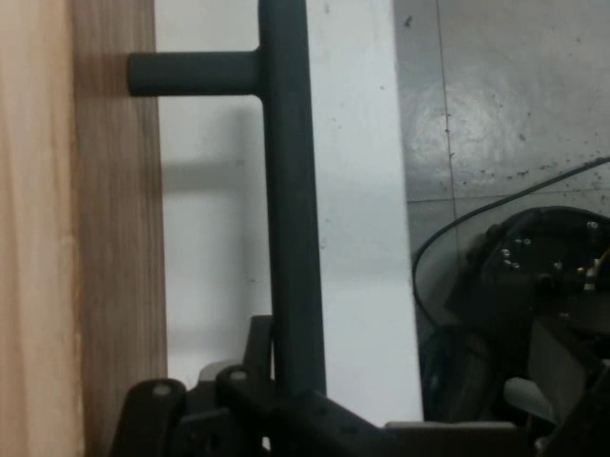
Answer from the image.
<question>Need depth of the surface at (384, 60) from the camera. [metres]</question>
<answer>approximately 0.257 m</answer>
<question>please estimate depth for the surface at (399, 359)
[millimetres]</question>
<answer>approximately 248 mm</answer>
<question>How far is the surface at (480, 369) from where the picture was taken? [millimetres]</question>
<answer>approximately 656 mm</answer>
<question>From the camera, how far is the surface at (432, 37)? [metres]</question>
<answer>approximately 0.854 m</answer>
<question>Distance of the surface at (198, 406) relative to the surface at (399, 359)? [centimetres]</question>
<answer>approximately 13.8 cm</answer>
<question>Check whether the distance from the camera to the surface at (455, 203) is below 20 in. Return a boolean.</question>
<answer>false</answer>
